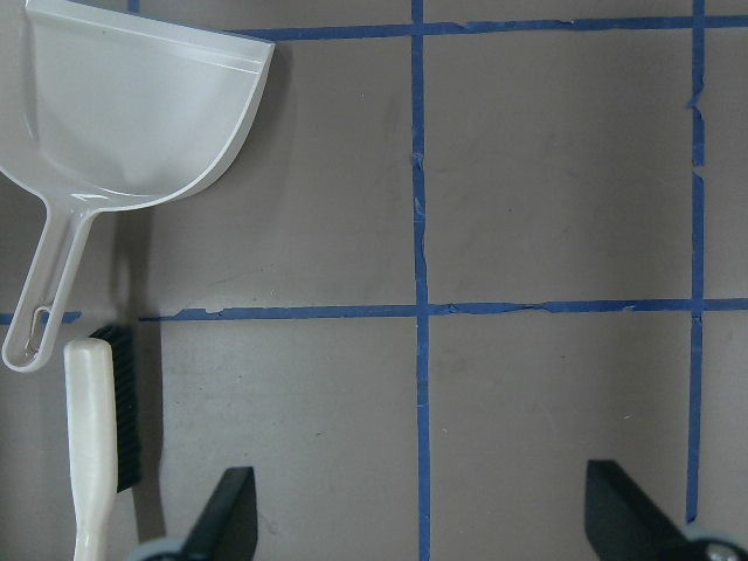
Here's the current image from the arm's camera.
Q: With y measured upward from the image's bottom edge, which of the dustpan or the handle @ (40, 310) comes first when sorting by y descending?
A: The dustpan.
Q: On a round trip from its current spot to the handle and back, does the gripper's return leg head left in the camera view?
A: No.
Q: Would nudging the camera rightward bring the handle closer to the middle of the view?
A: No.
Q: If detections are sorted by top-left-origin y in descending order, which comes first, the dustpan or the handle?
A: The handle.
